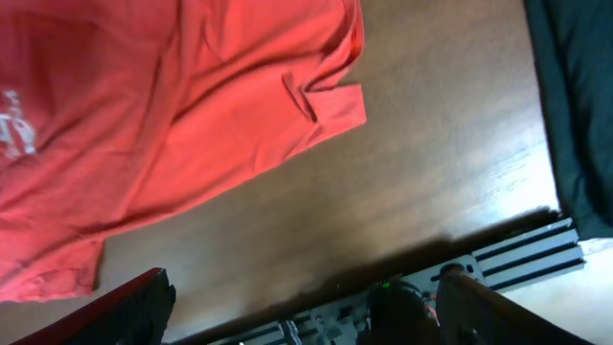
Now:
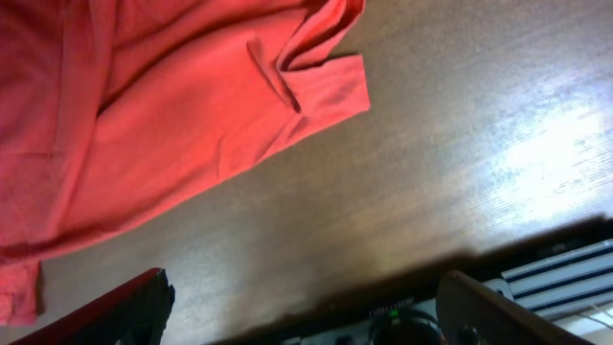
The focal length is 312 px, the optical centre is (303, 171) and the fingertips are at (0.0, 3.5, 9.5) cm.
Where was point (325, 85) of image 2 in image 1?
[335, 104]
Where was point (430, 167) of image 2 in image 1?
[412, 167]
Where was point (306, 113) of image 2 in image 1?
[321, 122]
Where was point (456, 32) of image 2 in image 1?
[426, 70]
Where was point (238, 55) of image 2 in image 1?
[275, 83]
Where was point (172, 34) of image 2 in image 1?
[231, 69]
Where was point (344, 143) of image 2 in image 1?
[348, 147]
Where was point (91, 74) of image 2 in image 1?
[173, 93]
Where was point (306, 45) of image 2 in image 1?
[322, 76]
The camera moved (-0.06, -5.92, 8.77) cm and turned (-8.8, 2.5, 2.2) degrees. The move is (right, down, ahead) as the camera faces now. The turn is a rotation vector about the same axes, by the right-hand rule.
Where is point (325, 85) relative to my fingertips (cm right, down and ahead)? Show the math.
In image 1: (335, 104)
Lens distortion: small
With the camera's turn undone = (335, 104) rotated by (8.8, -2.5, -2.2) degrees = (319, 51)
Disparity in y = 51 - 85 = -34 px
Pixels from centre = 51 - 171 = -120 px
Depth = (focal length * move down - pixels from centre * move ahead) / disparity = (312 * (-5.92) - (-120) * 8.77) / (-34) = (-1847.04 - (-1052.4)) / (-34) = -794.64 / (-34) = 23.4 cm
Right of the camera = (x - centre x) * depth / focal length = (325 - 303) * 23.4 / 312 = 1.6 cm
Down from the camera = (y - centre y) * depth / focal length = (85 - 171) * 23.4 / 312 = -6.4 cm
Offset = (right, down, depth) - fingertips = (1.6, -6.4, 23.4) - (0.0, 3.5, 9.5) = (1.6, -9.9, 13.9) cm
Between the fingers? no
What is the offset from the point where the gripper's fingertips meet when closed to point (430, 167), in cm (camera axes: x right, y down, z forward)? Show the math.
In image 1: (412, 167)
Lens distortion: small
With the camera's turn undone = (412, 167) rotated by (8.8, -2.5, -2.2) degrees = (397, 115)
Disparity in y = 115 - 167 = -52 px
Pixels from centre = 115 - 171 = -56 px
Depth = (focal length * move down - pixels from centre * move ahead) / disparity = (312 * (-5.92) - (-56) * 8.77) / (-52) = (-1847.04 - (-491.12)) / (-52) = -1355.92 / (-52) = 26.1 cm
Right of the camera = (x - centre x) * depth / focal length = (430 - 303) * 26.1 / 312 = 10.6 cm
Down from the camera = (y - centre y) * depth / focal length = (167 - 171) * 26.1 / 312 = -0.3 cm
Offset = (right, down, depth) - fingertips = (10.6, -0.3, 26.1) - (0.0, 3.5, 9.5) = (10.6, -3.8, 16.6) cm
Between the fingers? no
